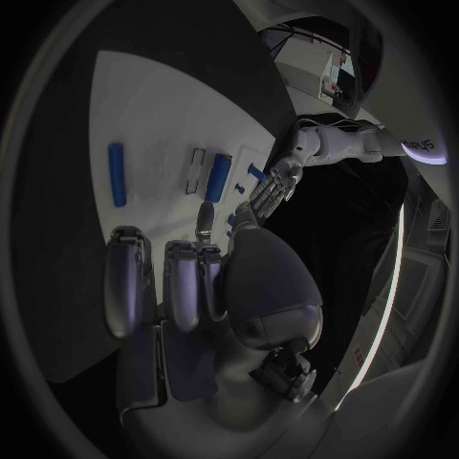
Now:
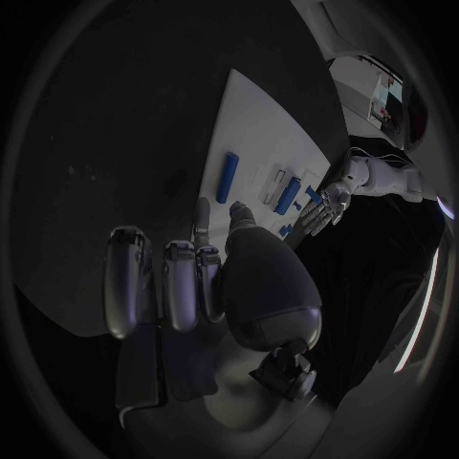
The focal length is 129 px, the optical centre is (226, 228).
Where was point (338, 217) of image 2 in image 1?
[290, 192]
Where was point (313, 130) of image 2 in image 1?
[240, 97]
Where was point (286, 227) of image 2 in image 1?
[233, 214]
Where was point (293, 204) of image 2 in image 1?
[233, 187]
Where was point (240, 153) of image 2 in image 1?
[133, 141]
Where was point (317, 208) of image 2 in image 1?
[268, 188]
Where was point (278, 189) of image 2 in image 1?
[205, 174]
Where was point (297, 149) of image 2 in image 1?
[221, 121]
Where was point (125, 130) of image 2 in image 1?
out of view
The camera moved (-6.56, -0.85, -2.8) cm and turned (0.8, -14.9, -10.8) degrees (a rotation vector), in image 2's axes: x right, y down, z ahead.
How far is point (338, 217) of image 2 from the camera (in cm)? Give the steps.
In image 1: (290, 192)
Lens distortion: too large to triangulate
Depth ≈ 28.2 cm
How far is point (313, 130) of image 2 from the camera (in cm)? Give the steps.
In image 1: (240, 97)
Lens distortion: too large to triangulate
Depth ≈ 17.6 cm
